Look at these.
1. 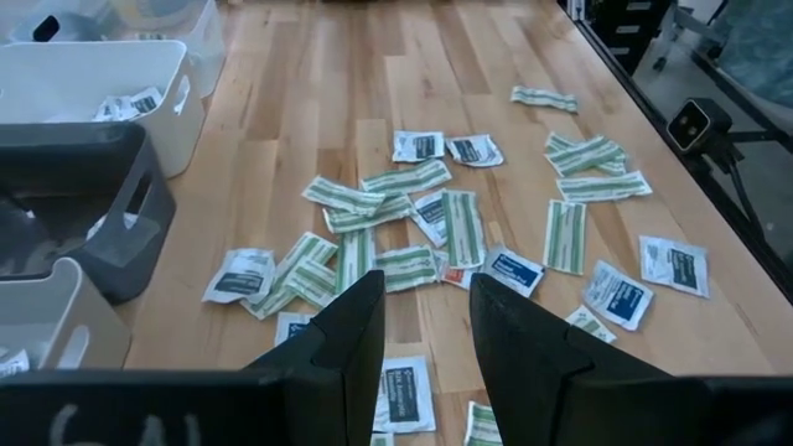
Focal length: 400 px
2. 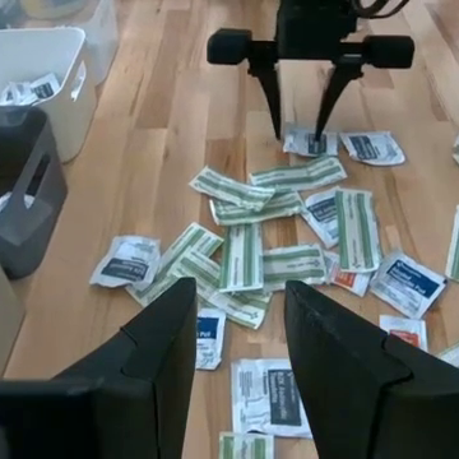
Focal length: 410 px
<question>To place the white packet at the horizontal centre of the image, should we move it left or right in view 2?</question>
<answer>right</answer>
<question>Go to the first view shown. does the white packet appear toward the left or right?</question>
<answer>right</answer>
